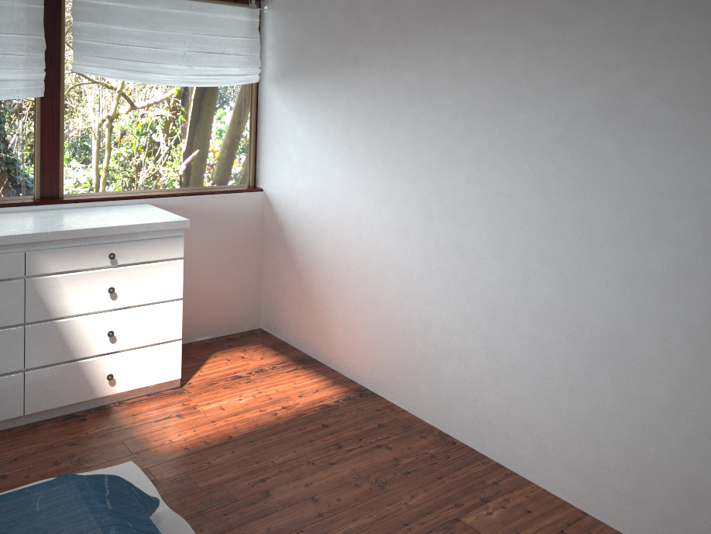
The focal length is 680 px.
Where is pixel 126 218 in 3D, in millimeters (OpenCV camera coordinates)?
(-1160, -244, 3415)

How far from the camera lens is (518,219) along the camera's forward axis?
9.22 ft

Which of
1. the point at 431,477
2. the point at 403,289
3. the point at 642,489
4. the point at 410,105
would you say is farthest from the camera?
the point at 403,289

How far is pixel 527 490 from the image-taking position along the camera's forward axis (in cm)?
290

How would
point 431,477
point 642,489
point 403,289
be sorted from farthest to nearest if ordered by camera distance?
1. point 403,289
2. point 431,477
3. point 642,489

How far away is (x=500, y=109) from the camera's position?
279cm

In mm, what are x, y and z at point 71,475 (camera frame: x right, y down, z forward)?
(-909, 655, 2304)

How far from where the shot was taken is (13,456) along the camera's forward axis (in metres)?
2.96

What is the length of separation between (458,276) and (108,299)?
1.65 metres

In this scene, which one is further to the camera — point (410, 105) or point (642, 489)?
point (410, 105)

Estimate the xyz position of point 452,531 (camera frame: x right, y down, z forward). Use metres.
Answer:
(0.34, 0.92, 2.63)

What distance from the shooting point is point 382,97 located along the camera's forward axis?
132 inches

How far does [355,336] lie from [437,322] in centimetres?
66

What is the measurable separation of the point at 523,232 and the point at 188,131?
2.25 m

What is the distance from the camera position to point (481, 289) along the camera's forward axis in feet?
9.93

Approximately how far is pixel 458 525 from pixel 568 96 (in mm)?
1629

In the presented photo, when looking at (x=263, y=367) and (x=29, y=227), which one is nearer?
(x=29, y=227)

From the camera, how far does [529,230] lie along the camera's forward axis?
2775 millimetres

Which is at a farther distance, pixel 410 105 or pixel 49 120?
pixel 49 120

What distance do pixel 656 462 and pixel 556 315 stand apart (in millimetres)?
583

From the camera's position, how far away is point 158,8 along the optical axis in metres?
3.69

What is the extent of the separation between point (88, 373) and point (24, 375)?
0.28m

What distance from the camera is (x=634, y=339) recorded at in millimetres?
2494
